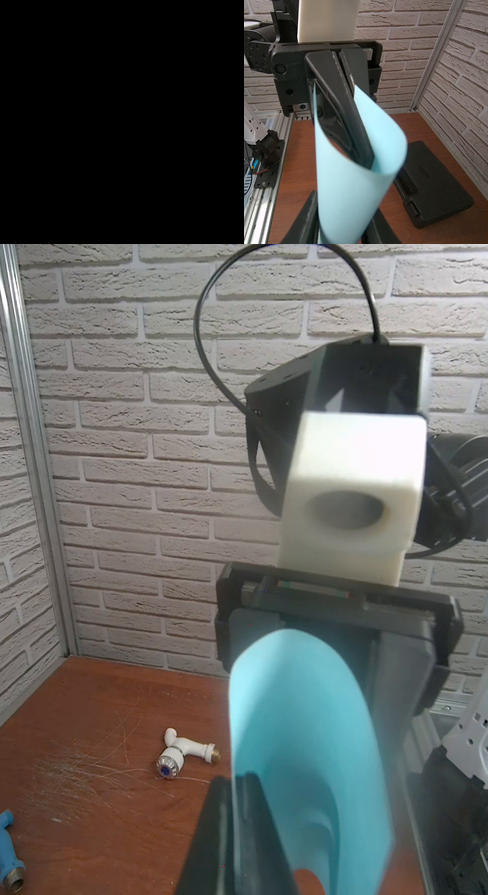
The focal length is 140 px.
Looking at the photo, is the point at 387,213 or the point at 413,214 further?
the point at 387,213

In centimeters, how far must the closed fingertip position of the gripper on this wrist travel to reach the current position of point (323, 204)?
4.0

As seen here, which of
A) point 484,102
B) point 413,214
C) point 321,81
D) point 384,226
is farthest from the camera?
point 484,102

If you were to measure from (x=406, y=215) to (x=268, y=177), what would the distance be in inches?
19.16

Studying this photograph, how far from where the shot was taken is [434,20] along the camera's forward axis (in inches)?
25.26

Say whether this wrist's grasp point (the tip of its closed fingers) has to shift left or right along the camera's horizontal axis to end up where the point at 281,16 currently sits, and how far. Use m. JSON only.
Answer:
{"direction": "left", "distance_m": 0.091}

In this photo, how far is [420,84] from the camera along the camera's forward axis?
823mm

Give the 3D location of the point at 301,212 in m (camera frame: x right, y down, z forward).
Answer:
(-0.036, 0.046, 0.071)

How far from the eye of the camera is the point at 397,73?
753 millimetres

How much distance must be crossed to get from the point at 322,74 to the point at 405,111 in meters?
0.821

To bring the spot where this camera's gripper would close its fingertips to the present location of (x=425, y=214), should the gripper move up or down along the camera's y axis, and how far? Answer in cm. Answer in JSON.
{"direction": "down", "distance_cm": 18.3}

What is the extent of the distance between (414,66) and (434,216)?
0.612 metres

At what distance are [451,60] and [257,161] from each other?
0.915 meters

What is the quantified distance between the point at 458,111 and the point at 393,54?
0.367m

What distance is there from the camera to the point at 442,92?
72.8 cm

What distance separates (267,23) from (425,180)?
55.2 centimetres

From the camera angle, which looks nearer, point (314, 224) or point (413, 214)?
point (314, 224)

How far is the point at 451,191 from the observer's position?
468 mm

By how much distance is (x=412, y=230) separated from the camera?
435 millimetres

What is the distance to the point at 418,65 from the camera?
759 millimetres

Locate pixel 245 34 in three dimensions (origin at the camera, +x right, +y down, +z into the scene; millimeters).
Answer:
(-173, -118, 169)

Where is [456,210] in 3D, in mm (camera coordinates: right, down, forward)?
(245, 231, 437)

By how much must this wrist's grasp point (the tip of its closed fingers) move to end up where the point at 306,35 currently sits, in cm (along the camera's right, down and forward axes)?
(-3.7, -12.2, 2.0)

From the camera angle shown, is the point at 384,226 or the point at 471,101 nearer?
the point at 384,226

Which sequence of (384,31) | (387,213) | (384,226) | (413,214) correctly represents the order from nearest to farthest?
(384,226)
(413,214)
(387,213)
(384,31)

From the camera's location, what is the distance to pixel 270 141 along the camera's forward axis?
434 mm

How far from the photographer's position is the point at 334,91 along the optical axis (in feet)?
0.297
